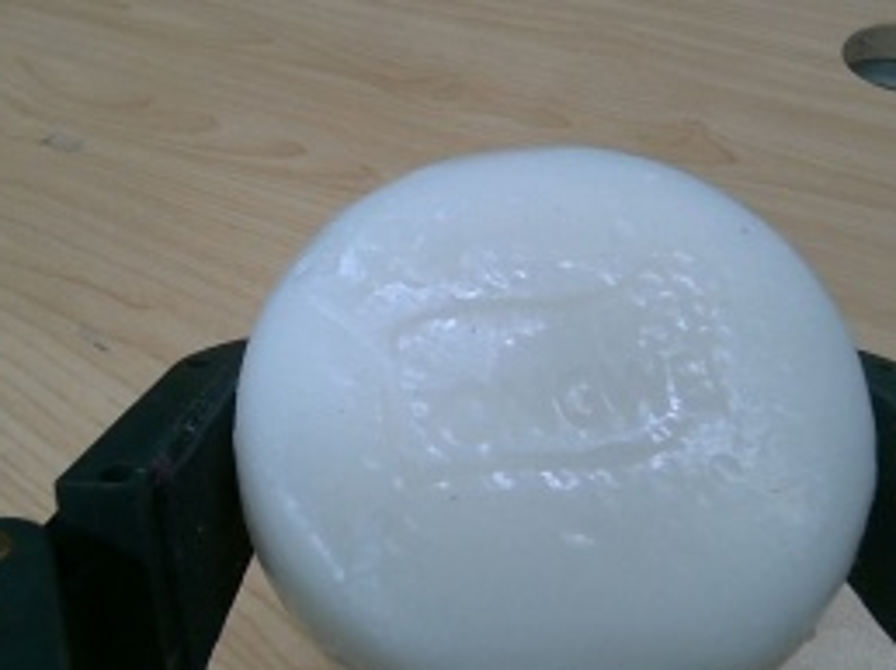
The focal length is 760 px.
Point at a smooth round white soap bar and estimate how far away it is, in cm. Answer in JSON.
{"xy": [553, 432], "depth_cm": 7.3}
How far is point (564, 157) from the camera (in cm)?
9.0
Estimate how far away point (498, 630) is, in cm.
6.7
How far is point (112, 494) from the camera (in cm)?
6.7
